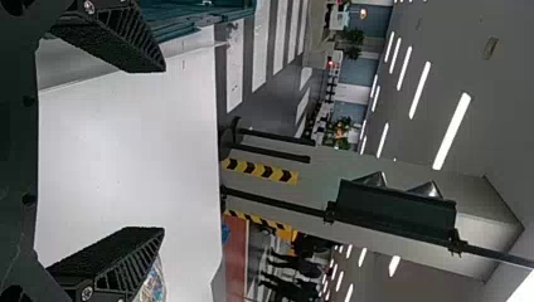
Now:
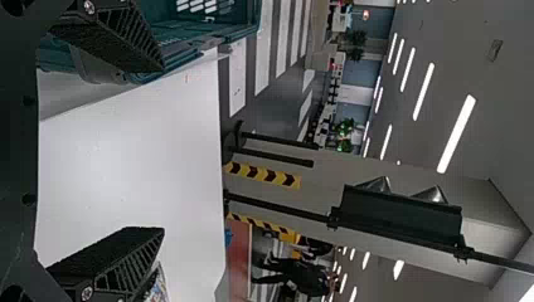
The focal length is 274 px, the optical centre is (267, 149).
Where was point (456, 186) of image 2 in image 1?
[451, 182]
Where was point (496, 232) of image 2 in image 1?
[491, 227]
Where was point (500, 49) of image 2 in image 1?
[495, 47]
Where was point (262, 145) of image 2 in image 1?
[259, 141]
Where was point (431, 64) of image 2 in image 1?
[427, 63]
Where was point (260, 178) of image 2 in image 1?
[257, 173]
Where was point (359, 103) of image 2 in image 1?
[356, 102]
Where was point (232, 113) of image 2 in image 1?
[229, 109]
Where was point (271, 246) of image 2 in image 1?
[268, 242]
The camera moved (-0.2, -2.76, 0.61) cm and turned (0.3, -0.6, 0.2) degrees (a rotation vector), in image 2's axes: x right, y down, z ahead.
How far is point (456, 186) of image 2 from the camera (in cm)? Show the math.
In image 1: (451, 182)
Lens distortion: small
Without the rotation = (451, 182) rotated by (-0.3, 0.6, -0.2) degrees = (455, 183)
Parallax in y = 183 - 186 = -3 px, too small to triangulate
Depth ~ 270.4 cm
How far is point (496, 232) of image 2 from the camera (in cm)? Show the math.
In image 1: (491, 227)
Lens distortion: small
Without the rotation = (491, 227) rotated by (-0.3, 0.6, -0.2) degrees = (496, 228)
Parallax in y = 228 - 232 = -4 px, too small to triangulate
Depth ~ 230.8 cm
